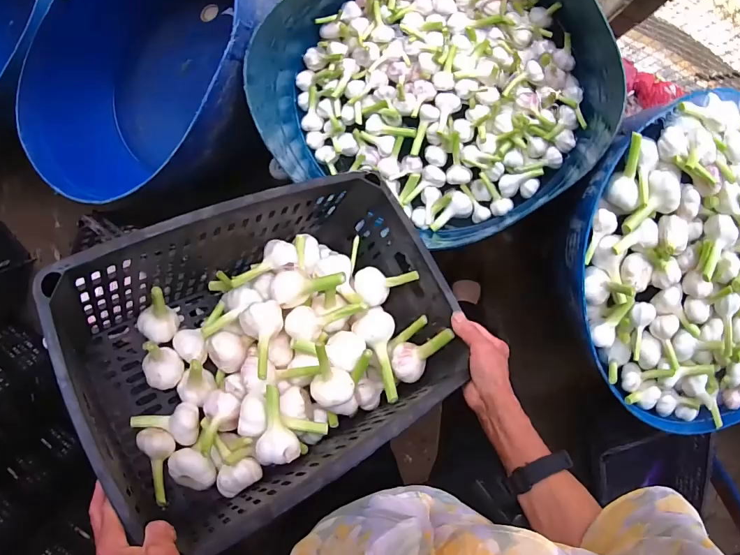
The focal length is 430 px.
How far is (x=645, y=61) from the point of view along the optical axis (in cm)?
84.5

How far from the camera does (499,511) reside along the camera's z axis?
1.217 feet

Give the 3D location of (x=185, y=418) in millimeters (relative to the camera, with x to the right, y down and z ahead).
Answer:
(-221, 160, 454)

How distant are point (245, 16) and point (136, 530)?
734 mm

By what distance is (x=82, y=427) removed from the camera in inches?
11.06

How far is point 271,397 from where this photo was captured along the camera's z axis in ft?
1.516

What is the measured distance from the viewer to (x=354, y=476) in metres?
0.640

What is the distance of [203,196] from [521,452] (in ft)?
2.922

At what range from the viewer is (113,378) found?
1.547 feet

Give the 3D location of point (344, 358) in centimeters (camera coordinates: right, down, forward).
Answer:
(-3.2, 10.2, 53.3)

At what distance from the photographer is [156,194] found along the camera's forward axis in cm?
78.7

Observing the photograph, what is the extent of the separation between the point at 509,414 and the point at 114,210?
816mm

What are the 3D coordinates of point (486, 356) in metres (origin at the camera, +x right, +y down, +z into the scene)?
(0.132, 0.089, 0.469)

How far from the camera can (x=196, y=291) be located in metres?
0.565

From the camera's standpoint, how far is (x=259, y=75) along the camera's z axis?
0.674 meters

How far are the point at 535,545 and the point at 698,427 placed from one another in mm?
716

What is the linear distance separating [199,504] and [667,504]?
0.509 m
